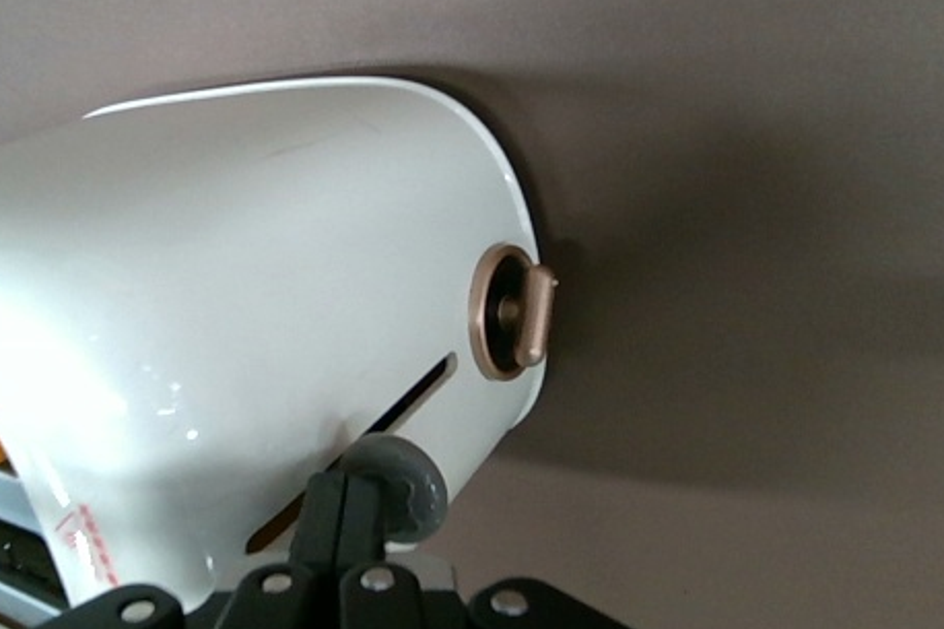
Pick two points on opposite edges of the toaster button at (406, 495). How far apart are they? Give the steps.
Actual size ≈ 2.2 cm
Endpoints: (369, 438), (430, 533)
Apparent size = √((430 − 369)² + (533 − 438)²) = 113 px
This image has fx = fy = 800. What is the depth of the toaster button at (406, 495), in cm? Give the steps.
Depth = focal length × actual size / apparent size = 800 × 2.2 / 113 = 15.6 cm
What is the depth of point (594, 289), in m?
0.260
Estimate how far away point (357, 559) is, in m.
0.121
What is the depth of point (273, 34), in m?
0.290
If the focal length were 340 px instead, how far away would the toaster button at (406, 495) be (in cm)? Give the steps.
Depth = focal length × actual size / apparent size = 340 × 2.2 / 113 = 6.6 cm
